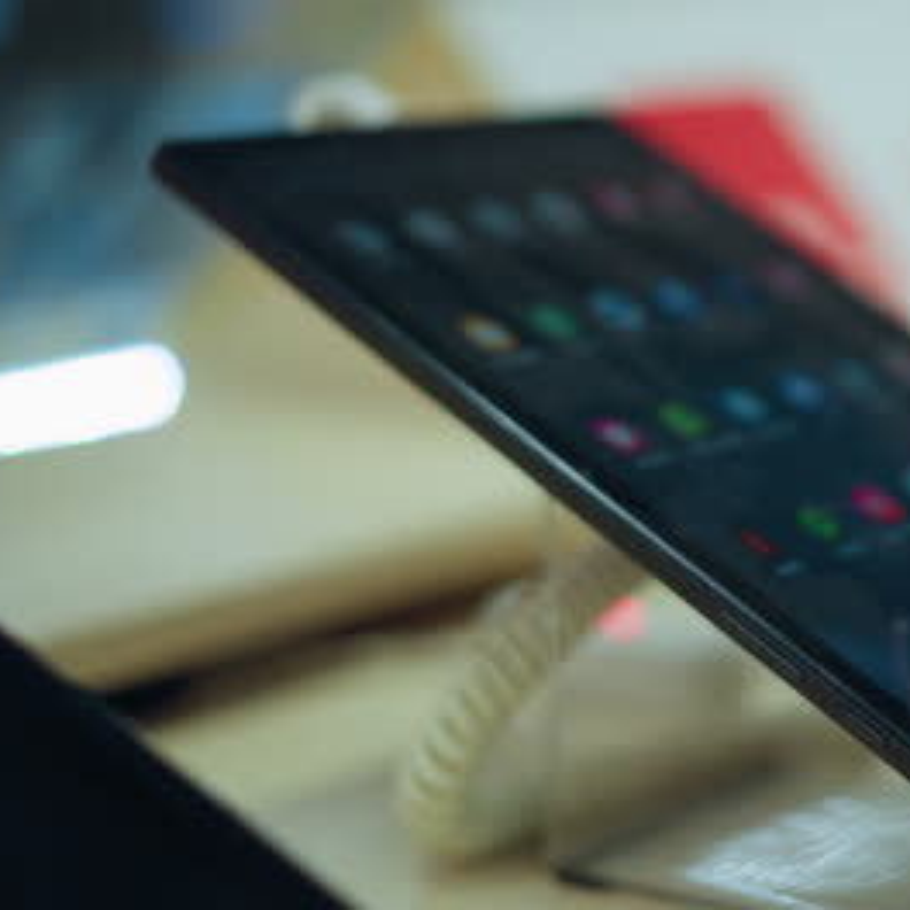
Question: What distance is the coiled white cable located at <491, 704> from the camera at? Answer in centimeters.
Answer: The camera is 52.7 cm from the coiled white cable located at <491, 704>.

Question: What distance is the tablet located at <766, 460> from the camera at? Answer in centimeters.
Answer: The camera is 53.6 cm from the tablet located at <766, 460>.

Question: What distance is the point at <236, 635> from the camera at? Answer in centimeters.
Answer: The camera is 64.4 cm from the point at <236, 635>.

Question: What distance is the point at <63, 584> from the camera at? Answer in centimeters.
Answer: The camera is 62.1 cm from the point at <63, 584>.

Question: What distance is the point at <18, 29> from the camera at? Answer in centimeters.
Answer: The camera is 75.4 cm from the point at <18, 29>.

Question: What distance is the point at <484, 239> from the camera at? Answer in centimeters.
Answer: The camera is 56.2 cm from the point at <484, 239>.

